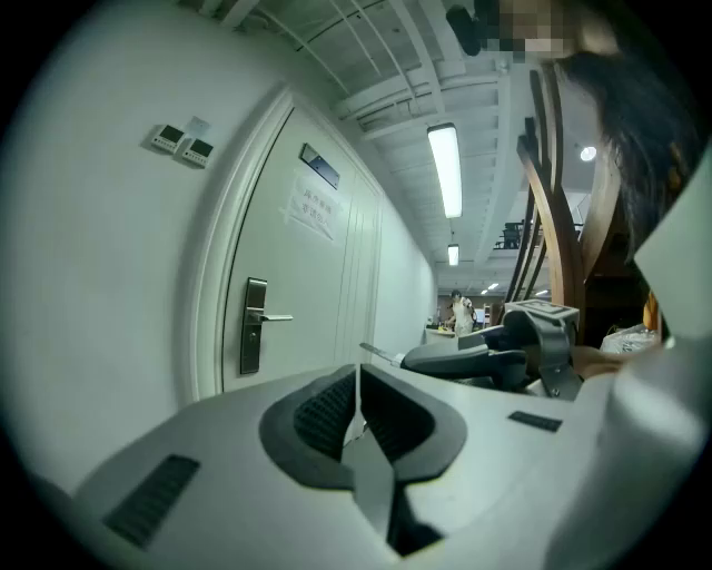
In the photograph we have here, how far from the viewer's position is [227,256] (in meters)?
0.429

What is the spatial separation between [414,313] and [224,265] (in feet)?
7.658

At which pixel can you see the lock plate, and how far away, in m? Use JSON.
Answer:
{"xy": [254, 326], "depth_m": 0.496}

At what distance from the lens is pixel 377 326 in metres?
1.311

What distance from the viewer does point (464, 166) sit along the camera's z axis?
1282 millimetres

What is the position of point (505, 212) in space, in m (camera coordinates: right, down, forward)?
(1.825, -0.885, 1.566)

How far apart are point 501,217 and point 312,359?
2.593m

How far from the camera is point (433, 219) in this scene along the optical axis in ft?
7.741

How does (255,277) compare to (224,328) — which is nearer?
(224,328)

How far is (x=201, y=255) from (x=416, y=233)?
8.361ft

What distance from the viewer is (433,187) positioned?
5.533 ft

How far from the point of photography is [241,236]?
18.25 inches

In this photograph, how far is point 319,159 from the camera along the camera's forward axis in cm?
72.2

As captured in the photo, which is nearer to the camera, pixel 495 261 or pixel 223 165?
pixel 223 165

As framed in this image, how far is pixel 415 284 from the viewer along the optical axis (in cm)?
234.2

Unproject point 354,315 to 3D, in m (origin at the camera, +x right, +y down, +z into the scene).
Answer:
(-0.015, 0.194, 1.015)

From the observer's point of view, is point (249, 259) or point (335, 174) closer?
point (249, 259)

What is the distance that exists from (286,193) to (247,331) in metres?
0.531

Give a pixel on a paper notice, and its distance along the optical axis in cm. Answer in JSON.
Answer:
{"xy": [314, 208], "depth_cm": 72.1}
